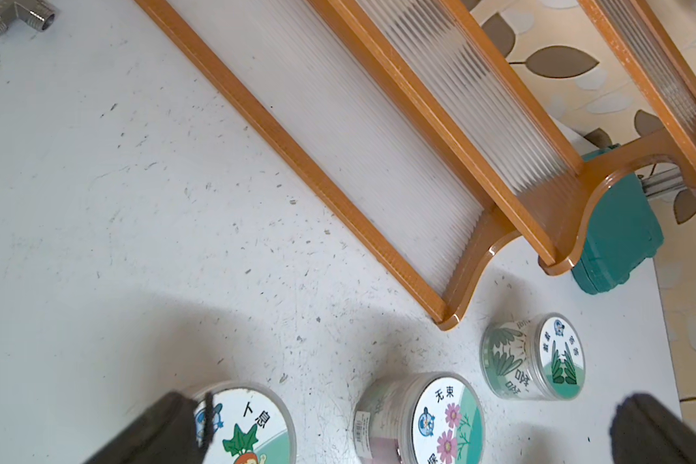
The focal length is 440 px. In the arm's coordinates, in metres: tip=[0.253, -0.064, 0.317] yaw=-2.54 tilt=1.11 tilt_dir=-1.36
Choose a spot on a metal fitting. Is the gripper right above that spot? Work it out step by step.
Metal fitting: at (17, 1)
Going straight down, the gripper lands at: (146, 425)
Error right in the image ≈ -0.161 m
Error up in the image ≈ 0.266 m
Image right, in the arm's axes = (cos(yaw), sin(yaw)) = (cos(-2.54), sin(-2.54)) = (-0.824, -0.566)
Image up, in the arm's axes = (-sin(yaw), cos(yaw)) = (0.566, -0.824)
Move = error right × image right + error up × image up = -0.161 × (-0.824, -0.566) + 0.266 × (0.566, -0.824) = (0.283, -0.128) m
Goal = tip + move = (0.253, -0.064) + (0.283, -0.128) = (0.536, -0.192) m
Distance to move = √(0.283² + (-0.128)²) = 0.311 m
Lined up (within 0.02 m)? 0.311 ≥ 0.02, so no
